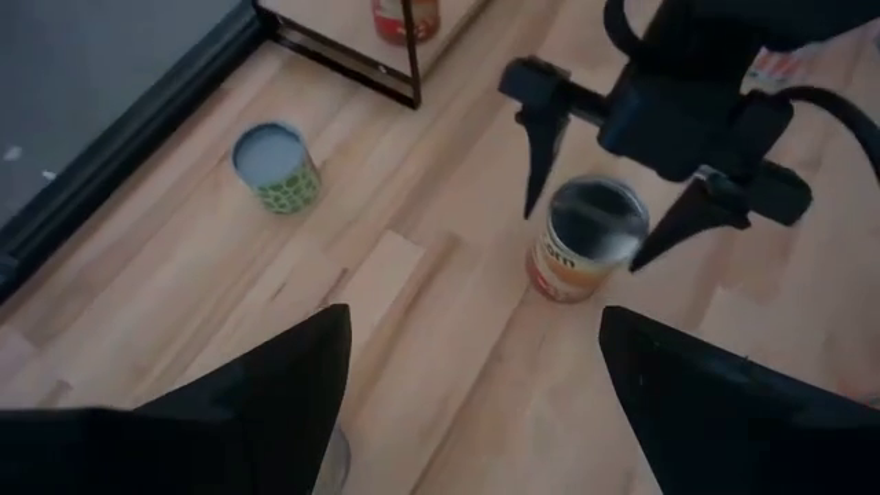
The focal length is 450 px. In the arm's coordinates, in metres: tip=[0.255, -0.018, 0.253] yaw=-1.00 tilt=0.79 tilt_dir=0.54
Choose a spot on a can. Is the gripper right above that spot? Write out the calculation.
Can: at (594, 234)
Where the gripper would land: (448, 422)
Gap right in the picture: about 0.093 m
Gap up in the picture: about 0.106 m
Picture right, in the arm's axes = (cos(yaw), sin(yaw)) = (cos(-1.00), sin(-1.00)) = (0.540, -0.841)
Picture up, in the arm's axes = (-sin(yaw), cos(yaw)) = (0.841, 0.540)
Move = gap right * picture right + gap up * picture up = 0.093 * (0.540, -0.841) + 0.106 * (0.841, 0.540) = (0.139, -0.021) m
Target = tip + move = (0.255, -0.018) + (0.139, -0.021) = (0.394, -0.039) m
Length of the move = sqrt(0.139^2 + (-0.021)^2) = 0.141 m
Lined up (within 0.02 m)? 0.141 >= 0.02, so no
